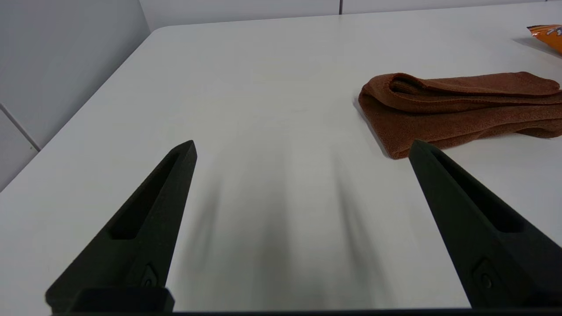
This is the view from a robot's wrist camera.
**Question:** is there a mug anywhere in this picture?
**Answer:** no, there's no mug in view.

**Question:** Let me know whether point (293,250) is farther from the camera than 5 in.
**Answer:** Yes.

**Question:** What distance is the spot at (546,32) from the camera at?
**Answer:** 15.1 in.

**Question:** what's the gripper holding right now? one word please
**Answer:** nothing

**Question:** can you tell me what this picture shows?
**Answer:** an open black gripper faces a white tabletop with a folded brown cloth on the right and a bit of something orange at the top right edge.

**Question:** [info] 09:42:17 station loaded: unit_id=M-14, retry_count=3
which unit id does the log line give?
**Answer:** unit id M-14

